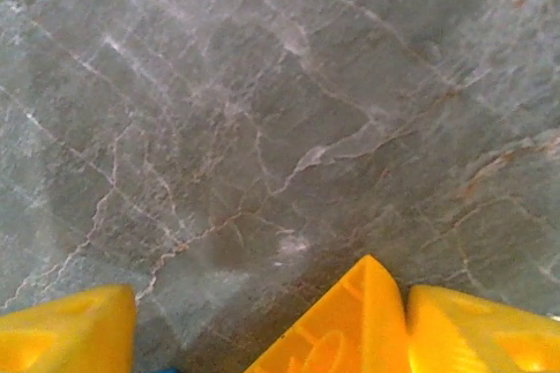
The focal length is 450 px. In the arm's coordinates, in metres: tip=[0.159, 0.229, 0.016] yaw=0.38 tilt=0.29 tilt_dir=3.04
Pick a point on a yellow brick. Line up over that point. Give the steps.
Yellow brick: pixel (336, 355)
Spot straight below the gripper: (278, 294)
Error right in the picture: about 0.015 m
Error up in the picture: about 0.005 m, ignoring height (the point only appears below the landing spot because of the viewpoint)
Picture right, in the arm's axes = (cos(yaw), sin(yaw)) = (cos(0.38), sin(0.38)) = (0.929, 0.371)
Picture up, in the arm's axes = (-sin(yaw), cos(yaw)) = (-0.371, 0.929)
Move = error right * picture right + error up * picture up = 0.015 * (0.929, 0.371) + 0.005 * (-0.371, 0.929) = (0.012, 0.010) m
New position = tip + move = (0.159, 0.229) + (0.012, 0.010) = (0.171, 0.239) m
Distance to move = sqrt(0.012^2 + 0.010^2) = 0.016 m
Lined up already (within 0.02 m)? 0.016 < 0.02, so yes
